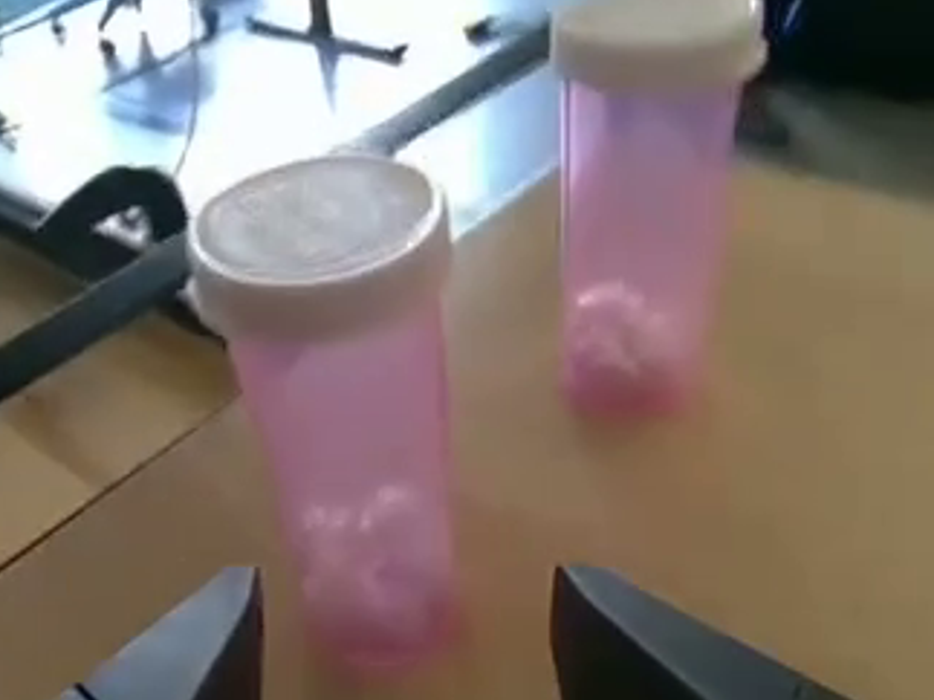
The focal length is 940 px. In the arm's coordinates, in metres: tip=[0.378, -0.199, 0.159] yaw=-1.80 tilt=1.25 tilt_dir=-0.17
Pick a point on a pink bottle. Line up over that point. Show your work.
Pink bottle: pixel (319, 241)
Where the gripper would land: (426, 601)
Offset right in the picture ≈ -0.006 m
Offset up in the picture ≈ 0.009 m
Picture right, in the arm's axes = (cos(yaw), sin(yaw)) = (cos(-1.80), sin(-1.80)) = (-0.227, -0.974)
Picture up, in the arm's axes = (-sin(yaw), cos(yaw)) = (0.974, -0.227)
Move = offset right × picture right + offset up × picture up = -0.006 × (-0.227, -0.974) + 0.009 × (0.974, -0.227) = (0.010, 0.004) m
Target = tip + move = (0.378, -0.199) + (0.010, 0.004) = (0.388, -0.195) m
Length of the move = √(0.010² + 0.004²) = 0.011 m
Already lined up (within 0.02 m)? 0.011 < 0.02, so yes
